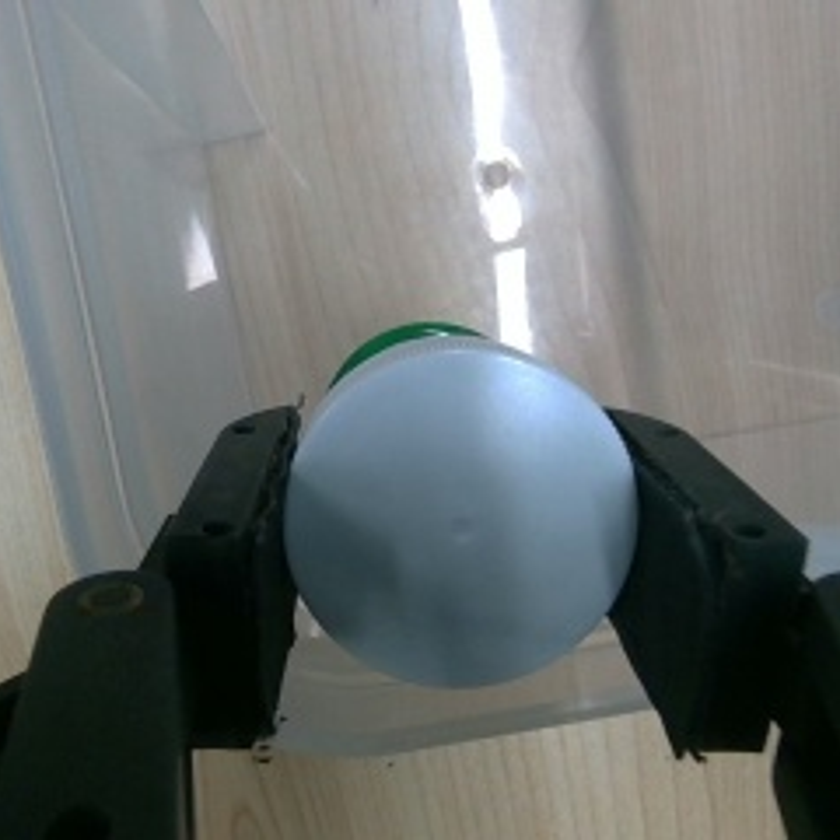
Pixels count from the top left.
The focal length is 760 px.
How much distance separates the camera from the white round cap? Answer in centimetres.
8.4 centimeters.
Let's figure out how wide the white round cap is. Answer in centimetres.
4.0 centimeters.
